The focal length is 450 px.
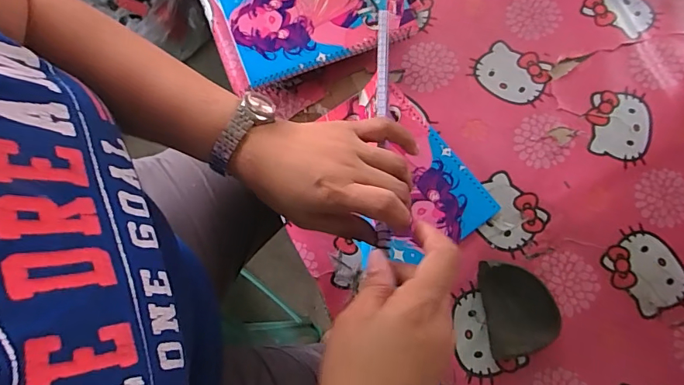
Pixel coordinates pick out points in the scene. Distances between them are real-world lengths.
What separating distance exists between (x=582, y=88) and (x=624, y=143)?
7.7 centimetres

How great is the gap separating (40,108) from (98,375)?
0.147m

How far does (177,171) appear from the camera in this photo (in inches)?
20.98

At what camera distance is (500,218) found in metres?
0.473

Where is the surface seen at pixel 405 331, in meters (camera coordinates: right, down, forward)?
(0.034, 0.075, 0.240)

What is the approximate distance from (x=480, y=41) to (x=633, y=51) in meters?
0.176

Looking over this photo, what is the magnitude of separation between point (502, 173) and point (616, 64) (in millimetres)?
195

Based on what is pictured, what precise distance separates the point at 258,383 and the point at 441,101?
0.364 m

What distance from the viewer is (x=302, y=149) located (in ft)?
1.045

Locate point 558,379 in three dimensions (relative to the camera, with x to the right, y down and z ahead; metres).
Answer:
(0.208, 0.179, 0.429)

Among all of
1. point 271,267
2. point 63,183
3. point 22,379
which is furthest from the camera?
point 271,267

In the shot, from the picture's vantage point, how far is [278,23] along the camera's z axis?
50.2 cm

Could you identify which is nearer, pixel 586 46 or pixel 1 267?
pixel 1 267

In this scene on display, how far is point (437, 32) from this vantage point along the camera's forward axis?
0.536m

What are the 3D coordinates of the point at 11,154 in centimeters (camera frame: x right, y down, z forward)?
(-16.6, -1.9, 22.4)

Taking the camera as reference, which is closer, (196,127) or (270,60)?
(196,127)

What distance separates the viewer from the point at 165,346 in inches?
10.13

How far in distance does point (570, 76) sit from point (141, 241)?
1.593ft

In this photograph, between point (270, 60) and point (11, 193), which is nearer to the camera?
point (11, 193)

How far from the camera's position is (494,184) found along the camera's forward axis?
484 millimetres

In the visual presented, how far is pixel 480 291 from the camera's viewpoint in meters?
0.445

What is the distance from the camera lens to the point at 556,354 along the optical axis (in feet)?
1.430

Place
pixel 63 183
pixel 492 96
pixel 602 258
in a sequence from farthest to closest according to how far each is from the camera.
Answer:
pixel 492 96, pixel 602 258, pixel 63 183
